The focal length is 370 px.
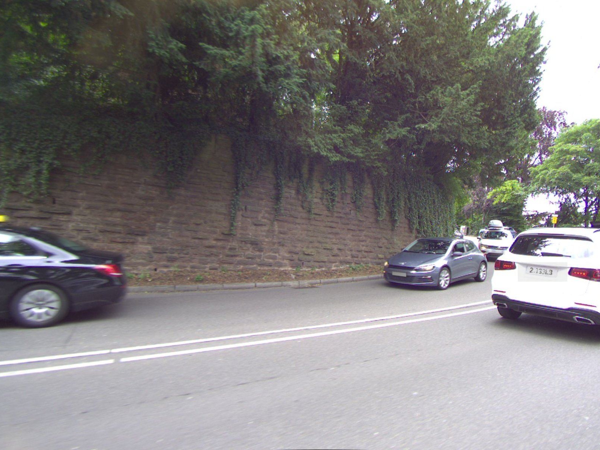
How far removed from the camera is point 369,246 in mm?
13227

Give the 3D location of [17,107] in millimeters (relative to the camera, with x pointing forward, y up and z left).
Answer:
(8667, 2504, 6264)

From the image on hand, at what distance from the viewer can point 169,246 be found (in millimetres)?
9745

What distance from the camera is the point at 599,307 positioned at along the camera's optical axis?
15.6ft

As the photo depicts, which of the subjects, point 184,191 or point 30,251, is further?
point 184,191

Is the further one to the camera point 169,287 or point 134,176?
point 134,176

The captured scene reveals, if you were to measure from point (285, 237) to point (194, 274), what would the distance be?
294 centimetres

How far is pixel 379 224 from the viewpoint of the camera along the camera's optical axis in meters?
13.7

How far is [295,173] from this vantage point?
1142 centimetres

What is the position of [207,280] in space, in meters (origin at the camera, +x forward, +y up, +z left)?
(9.51, -1.35, 2.33)

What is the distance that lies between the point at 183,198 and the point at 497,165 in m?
20.2

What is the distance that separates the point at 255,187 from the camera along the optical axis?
10.9 m

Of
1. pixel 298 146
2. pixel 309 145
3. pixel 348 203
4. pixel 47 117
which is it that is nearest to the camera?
pixel 47 117

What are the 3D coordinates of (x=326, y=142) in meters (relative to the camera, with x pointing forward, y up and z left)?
(11.13, 2.38, -0.81)

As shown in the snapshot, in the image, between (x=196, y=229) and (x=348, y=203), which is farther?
(x=348, y=203)

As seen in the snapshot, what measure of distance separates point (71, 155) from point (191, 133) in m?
2.72

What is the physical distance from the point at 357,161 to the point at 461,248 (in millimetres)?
4400

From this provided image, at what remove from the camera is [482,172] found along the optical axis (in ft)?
72.7

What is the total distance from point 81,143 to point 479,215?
54.3 meters

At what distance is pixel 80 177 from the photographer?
910cm

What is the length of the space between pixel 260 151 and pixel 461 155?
1105cm

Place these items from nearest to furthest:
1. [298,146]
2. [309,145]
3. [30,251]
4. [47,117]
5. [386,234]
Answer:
[30,251]
[47,117]
[309,145]
[298,146]
[386,234]

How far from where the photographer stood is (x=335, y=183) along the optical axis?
12.3 metres
